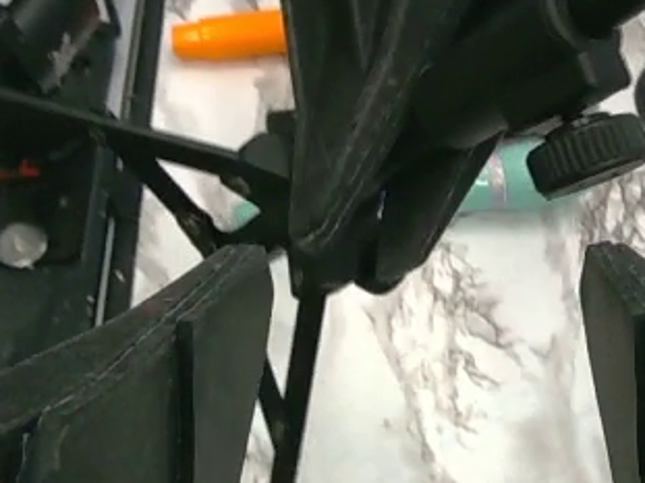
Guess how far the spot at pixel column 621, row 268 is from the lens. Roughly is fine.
0.12 meters
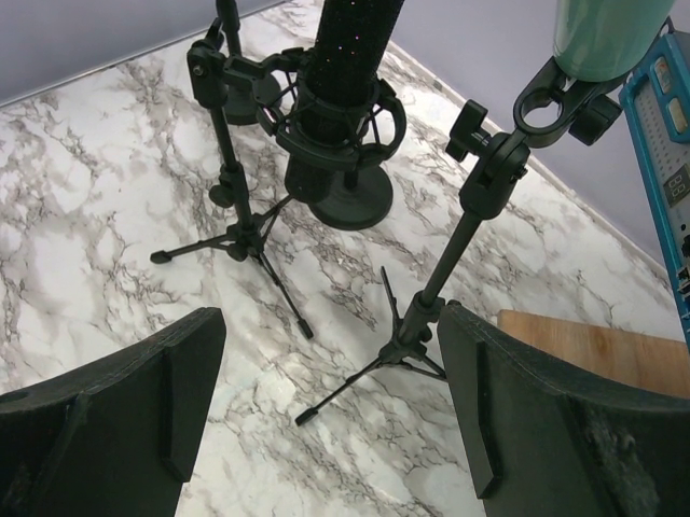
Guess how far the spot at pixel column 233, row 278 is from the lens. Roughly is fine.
0.47 meters
